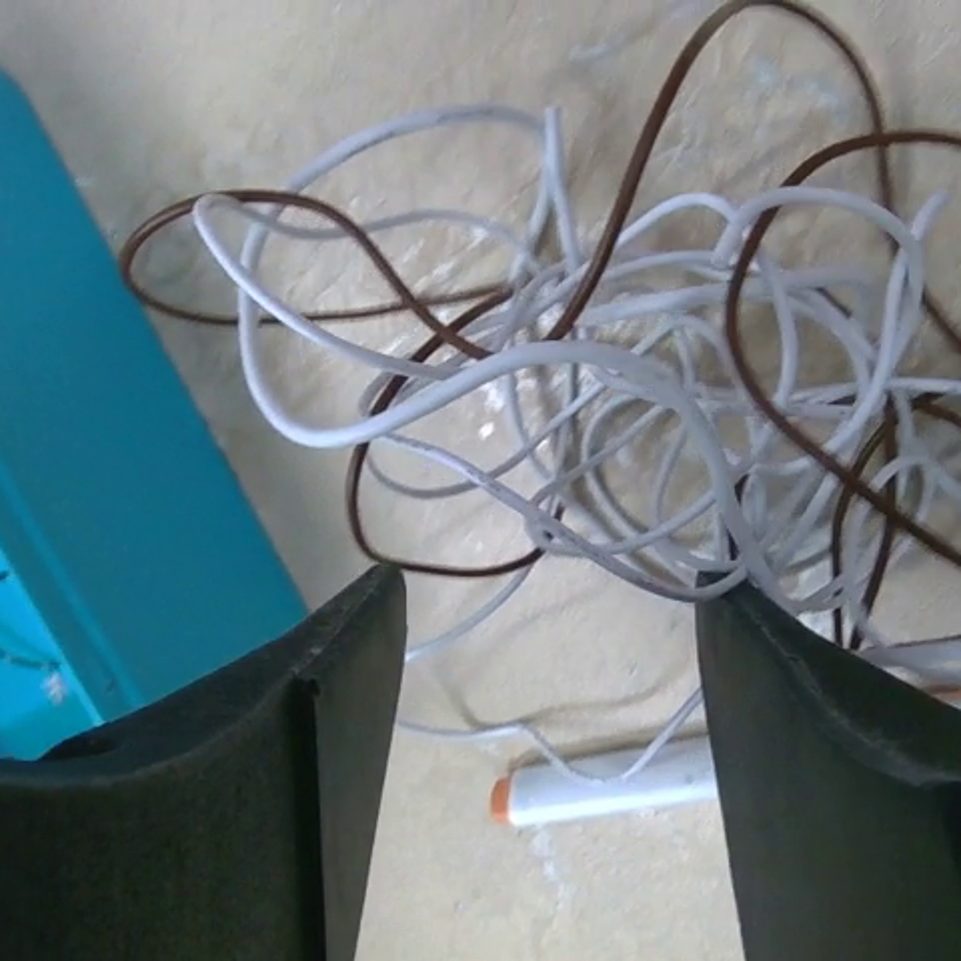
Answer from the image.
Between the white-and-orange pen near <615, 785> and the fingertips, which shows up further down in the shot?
The white-and-orange pen near <615, 785>.
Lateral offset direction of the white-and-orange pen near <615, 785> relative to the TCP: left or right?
Right.
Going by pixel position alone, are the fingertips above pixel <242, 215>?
No.
